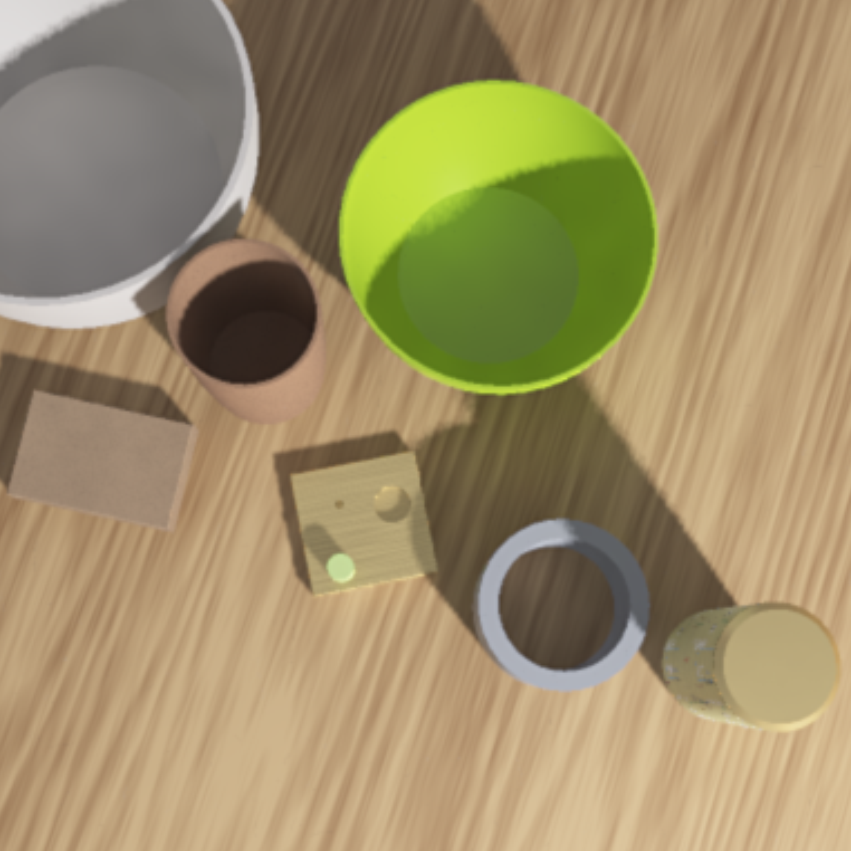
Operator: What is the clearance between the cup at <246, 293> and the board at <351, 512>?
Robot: 1.3 inches
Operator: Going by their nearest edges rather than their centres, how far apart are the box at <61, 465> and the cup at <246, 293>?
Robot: 0.8 inches
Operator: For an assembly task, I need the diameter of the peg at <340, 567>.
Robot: 0.6 inches
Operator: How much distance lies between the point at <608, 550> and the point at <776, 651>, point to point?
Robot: 4.6 inches
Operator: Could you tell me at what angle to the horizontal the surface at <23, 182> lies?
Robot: 0 deg
